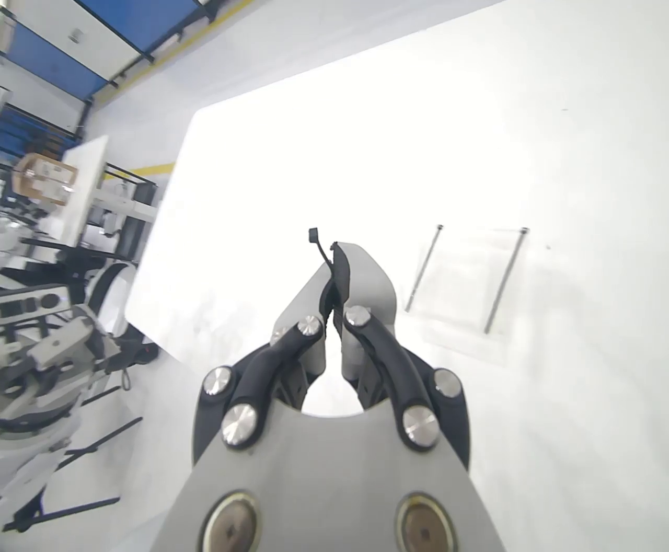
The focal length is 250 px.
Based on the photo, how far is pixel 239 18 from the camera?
1901mm

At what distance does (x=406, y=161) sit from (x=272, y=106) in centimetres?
32.7

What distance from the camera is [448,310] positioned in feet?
0.807

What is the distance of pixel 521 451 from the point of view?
19.9 cm

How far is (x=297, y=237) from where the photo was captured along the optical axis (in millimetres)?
366

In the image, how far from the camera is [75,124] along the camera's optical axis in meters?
3.468

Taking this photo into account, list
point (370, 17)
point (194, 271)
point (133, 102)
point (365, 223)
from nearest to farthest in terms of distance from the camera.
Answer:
point (365, 223) → point (194, 271) → point (370, 17) → point (133, 102)

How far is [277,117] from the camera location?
44.5cm

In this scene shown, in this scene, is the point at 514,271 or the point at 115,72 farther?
the point at 115,72

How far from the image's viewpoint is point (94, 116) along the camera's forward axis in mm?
3365

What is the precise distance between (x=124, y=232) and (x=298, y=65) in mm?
1888

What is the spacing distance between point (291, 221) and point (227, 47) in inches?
97.13

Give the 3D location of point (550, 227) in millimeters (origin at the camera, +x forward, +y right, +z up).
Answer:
(217, 195, 36)

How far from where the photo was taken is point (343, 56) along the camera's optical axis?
4.292 feet

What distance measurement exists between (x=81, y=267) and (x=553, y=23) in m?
3.002

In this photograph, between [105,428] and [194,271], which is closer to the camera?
[194,271]

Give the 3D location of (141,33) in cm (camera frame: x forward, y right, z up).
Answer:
(246.5, -211.6, 250.6)
